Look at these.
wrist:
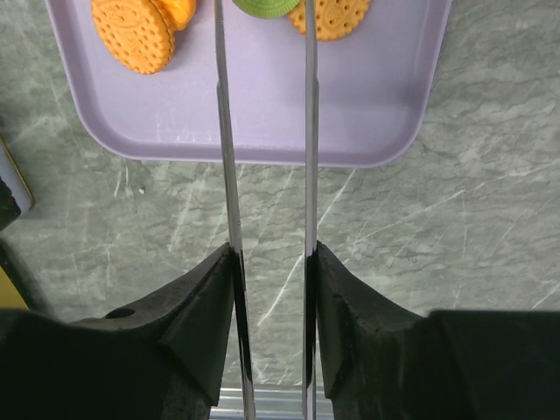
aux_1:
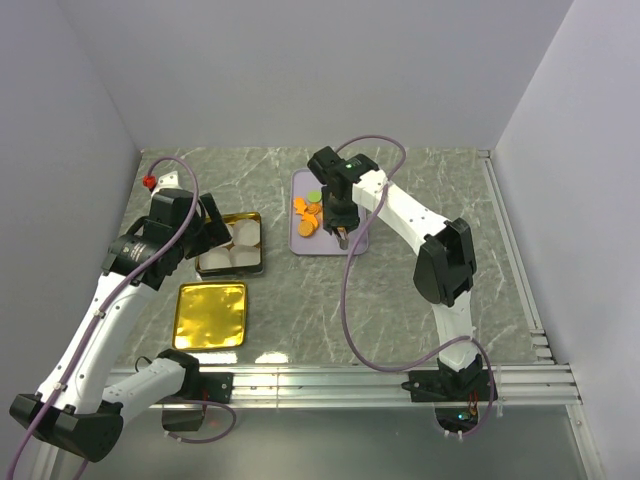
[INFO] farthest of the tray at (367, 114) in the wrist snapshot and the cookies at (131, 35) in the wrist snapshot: The tray
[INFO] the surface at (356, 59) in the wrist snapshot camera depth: 8.2 inches
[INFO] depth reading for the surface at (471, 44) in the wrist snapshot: 8.1 inches
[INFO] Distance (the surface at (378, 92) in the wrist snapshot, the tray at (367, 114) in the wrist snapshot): 0.6 inches
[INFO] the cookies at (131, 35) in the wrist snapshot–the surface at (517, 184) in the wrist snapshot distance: 11.0 inches
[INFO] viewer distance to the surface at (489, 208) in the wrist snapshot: 10.5 inches
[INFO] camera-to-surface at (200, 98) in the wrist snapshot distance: 8.8 inches
